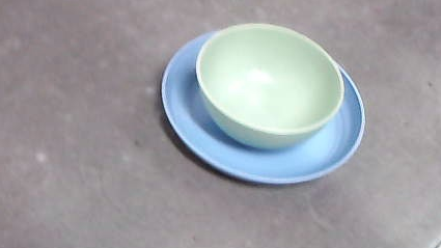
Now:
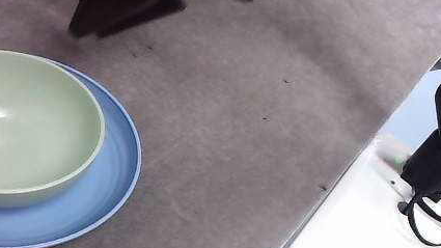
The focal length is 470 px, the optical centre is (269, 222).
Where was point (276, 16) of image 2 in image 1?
[422, 16]
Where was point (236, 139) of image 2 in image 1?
[375, 145]
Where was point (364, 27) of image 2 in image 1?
out of view
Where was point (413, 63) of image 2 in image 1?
out of view
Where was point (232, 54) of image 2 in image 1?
[375, 58]
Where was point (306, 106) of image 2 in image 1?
out of view
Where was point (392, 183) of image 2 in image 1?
out of view
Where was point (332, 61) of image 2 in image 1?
out of view
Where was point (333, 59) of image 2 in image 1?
out of view
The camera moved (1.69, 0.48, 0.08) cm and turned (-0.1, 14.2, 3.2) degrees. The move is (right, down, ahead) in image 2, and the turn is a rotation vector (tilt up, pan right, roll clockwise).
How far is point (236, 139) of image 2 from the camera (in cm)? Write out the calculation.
Same point in image 1: (375, 145)
Lens distortion: small
With the camera's turn undone = (375, 145) rotated by (0.1, -14.2, -3.2) degrees = (252, 143)
Parallax in x = 252 − 236 = 16 px
Pixels from centre = 252 − 269 = -17 px
Depth = (focal length × move right − pixels from centre × move ahead) ÷ parallax = (470 × 1.69 − (-17) × 0.08) ÷ 16 = (794.3 − (-1.36)) ÷ 16 = 795.66 ÷ 16 = 49.7 cm
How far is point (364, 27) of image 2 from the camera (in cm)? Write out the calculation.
Same point in image 1: out of view, so can't triangulate
Depth ≈ 73.5 cm
